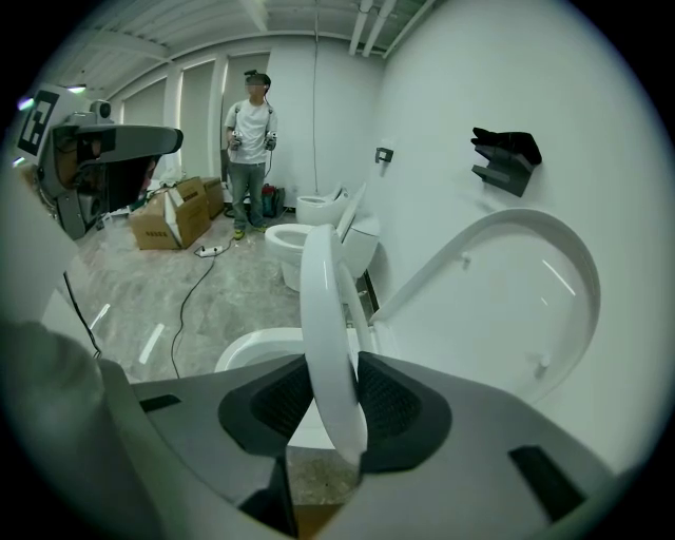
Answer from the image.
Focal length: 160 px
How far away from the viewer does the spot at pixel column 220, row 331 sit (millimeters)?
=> 816mm
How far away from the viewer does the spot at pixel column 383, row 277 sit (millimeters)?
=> 1121mm
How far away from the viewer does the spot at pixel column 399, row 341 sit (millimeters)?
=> 447mm
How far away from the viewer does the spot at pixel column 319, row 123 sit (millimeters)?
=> 1727mm
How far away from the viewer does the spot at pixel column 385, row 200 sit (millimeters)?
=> 1212mm
